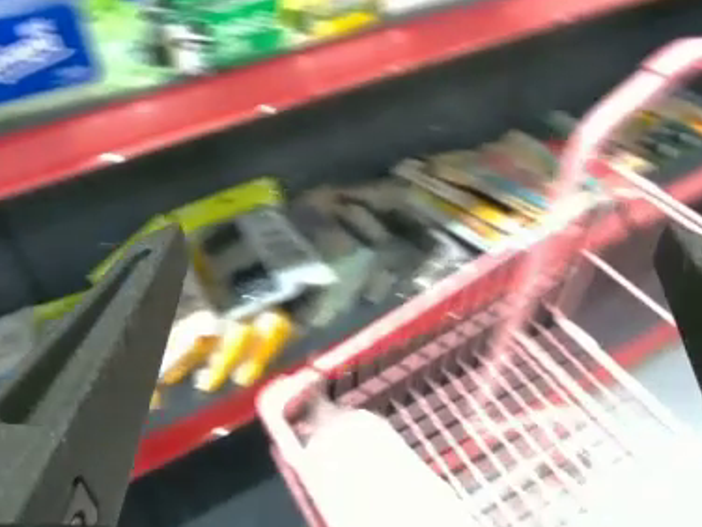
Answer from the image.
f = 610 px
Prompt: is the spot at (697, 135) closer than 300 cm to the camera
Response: Yes

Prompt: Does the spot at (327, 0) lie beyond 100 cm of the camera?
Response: No

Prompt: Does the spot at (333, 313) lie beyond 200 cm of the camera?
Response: No

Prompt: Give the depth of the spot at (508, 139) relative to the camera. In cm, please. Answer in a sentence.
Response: It's about 109.8 cm away.

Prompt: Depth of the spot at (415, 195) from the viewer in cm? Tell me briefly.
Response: 98.7 cm, roughly.

